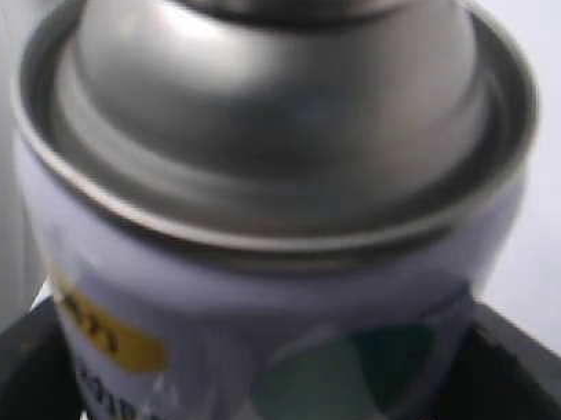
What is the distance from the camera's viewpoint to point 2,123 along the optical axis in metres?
0.790

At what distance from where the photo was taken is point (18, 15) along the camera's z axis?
0.709 m

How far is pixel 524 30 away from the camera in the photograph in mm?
242

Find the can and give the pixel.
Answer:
(266, 135)

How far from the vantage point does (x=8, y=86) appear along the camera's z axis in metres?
0.761

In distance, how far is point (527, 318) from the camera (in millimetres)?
223

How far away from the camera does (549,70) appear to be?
0.232 metres

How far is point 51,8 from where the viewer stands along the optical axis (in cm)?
71.9

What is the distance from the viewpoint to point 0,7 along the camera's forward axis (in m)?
0.694
